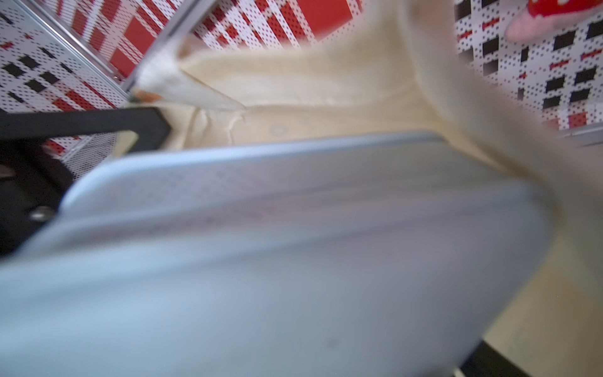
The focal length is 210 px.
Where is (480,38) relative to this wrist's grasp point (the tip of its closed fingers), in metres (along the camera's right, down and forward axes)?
(0.265, -0.256, 0.221)

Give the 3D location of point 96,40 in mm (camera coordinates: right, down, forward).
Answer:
(-468, -306, 477)

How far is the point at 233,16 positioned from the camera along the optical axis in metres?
0.37

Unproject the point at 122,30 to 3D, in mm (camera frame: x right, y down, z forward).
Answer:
(-380, -303, 441)

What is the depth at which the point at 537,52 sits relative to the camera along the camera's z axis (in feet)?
1.02

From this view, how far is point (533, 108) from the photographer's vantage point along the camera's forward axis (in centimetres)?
36.9

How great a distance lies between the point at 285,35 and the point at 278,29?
0.01m

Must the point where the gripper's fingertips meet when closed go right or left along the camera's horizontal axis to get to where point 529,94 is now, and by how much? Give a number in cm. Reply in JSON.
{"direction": "right", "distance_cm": 38.0}

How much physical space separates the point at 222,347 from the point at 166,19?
1.758 ft

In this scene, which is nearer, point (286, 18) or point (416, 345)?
point (416, 345)

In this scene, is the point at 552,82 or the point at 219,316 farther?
the point at 552,82

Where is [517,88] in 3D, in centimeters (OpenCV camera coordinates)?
(35.8, -15.1, 35.3)

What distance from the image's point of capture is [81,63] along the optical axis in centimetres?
49.5

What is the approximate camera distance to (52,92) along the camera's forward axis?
0.46 meters

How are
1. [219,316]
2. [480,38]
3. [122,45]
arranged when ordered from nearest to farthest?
[219,316] < [480,38] < [122,45]

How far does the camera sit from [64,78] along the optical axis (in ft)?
1.56

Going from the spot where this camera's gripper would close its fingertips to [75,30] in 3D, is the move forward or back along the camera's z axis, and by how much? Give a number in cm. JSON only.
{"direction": "forward", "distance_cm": 37.4}

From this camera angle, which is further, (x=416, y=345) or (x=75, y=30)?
(x=75, y=30)

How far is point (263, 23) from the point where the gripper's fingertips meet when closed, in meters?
0.42

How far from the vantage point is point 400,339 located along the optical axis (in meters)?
0.06

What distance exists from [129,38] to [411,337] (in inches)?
25.72

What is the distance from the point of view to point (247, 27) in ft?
1.24

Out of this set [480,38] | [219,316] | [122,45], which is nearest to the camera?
[219,316]

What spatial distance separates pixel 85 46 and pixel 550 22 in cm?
80.9

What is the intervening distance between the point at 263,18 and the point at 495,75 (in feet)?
1.31

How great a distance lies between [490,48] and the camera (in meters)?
0.32

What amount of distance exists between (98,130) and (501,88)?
521 millimetres
